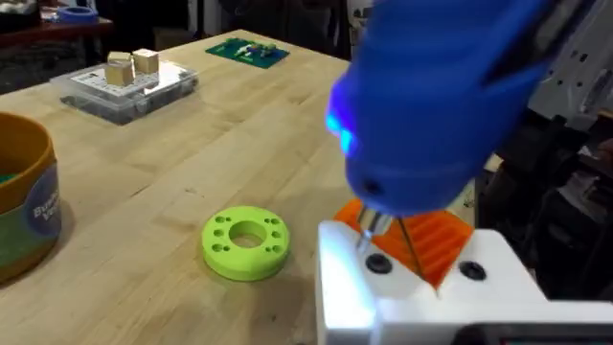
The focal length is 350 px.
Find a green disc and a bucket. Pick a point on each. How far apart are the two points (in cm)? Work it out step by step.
Green disc: pixel (245, 242), depth ≈ 36.7 cm
Bucket: pixel (23, 207), depth ≈ 27.4 cm
Difference across the image ≈ 16.5 cm
Depth difference = 36.7 - 27.4 = 9.3 cm
Total distance = sqrt(difference across the image^2 + depth difference^2) = sqrt(16.5^2 + 9.3^2) = 18.9 cm
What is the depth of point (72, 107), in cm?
53.8
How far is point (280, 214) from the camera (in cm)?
41.9
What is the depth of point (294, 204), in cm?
43.9
